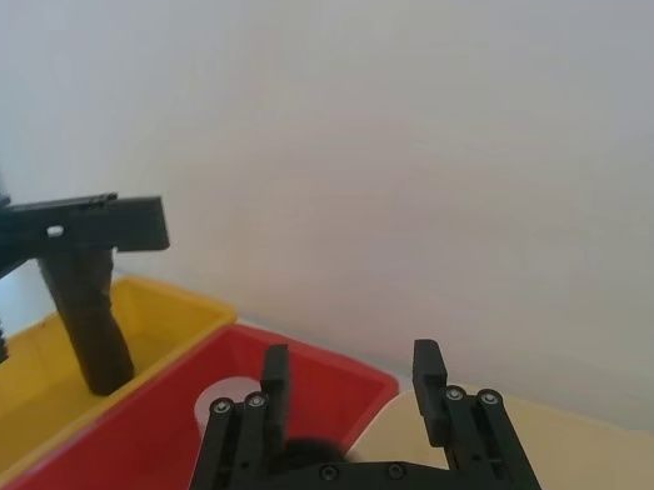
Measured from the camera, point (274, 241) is 464 millimeters away.
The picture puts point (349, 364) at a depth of 357 millimeters.
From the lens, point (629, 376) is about 314 millimeters away.
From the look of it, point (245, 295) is 515 millimeters from the camera.
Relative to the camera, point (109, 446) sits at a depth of 339 millimeters.
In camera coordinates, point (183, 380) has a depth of 383 millimeters.
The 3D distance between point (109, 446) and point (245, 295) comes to 208 millimeters.
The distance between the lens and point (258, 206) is 458 millimeters.
